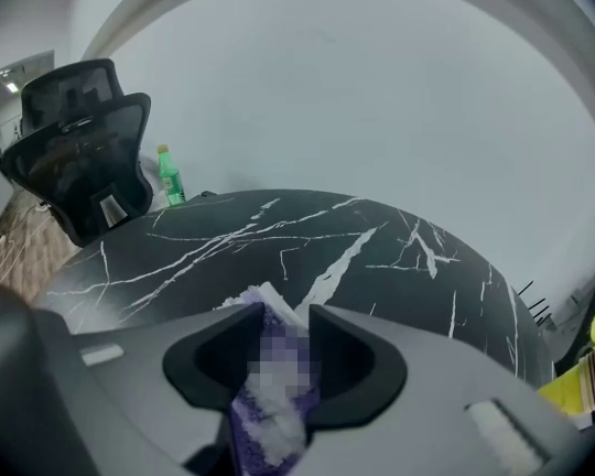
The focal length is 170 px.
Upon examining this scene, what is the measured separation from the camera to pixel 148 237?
0.16 metres

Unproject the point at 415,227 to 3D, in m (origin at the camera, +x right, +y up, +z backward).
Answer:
(0.212, 0.016, -0.265)

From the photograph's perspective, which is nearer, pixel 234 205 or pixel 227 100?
pixel 234 205

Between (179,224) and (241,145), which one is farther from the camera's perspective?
(241,145)

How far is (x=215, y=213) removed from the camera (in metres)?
0.21

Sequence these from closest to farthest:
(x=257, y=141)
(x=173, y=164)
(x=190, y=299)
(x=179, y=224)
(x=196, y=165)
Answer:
(x=190, y=299), (x=179, y=224), (x=173, y=164), (x=257, y=141), (x=196, y=165)

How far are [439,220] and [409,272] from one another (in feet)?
1.64

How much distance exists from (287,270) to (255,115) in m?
0.59

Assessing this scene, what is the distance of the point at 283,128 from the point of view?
0.50 meters

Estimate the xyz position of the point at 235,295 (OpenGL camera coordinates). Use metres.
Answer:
(-0.055, -0.052, -0.139)

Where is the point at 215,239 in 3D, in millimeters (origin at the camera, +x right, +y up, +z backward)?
(-94, -3, -178)

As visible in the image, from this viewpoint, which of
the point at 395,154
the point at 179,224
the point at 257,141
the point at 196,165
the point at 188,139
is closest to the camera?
the point at 179,224

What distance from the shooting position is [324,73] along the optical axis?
0.35m

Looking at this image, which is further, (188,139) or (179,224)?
(188,139)

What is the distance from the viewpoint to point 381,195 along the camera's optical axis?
20.93 inches

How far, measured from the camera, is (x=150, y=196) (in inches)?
26.77

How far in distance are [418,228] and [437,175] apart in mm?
327

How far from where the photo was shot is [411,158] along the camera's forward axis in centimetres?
42.0

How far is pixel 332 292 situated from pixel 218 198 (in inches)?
8.04

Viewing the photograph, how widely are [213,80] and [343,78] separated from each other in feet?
1.61

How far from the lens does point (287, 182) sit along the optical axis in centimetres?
62.9

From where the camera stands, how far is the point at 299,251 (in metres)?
0.19

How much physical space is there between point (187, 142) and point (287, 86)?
1.927 ft
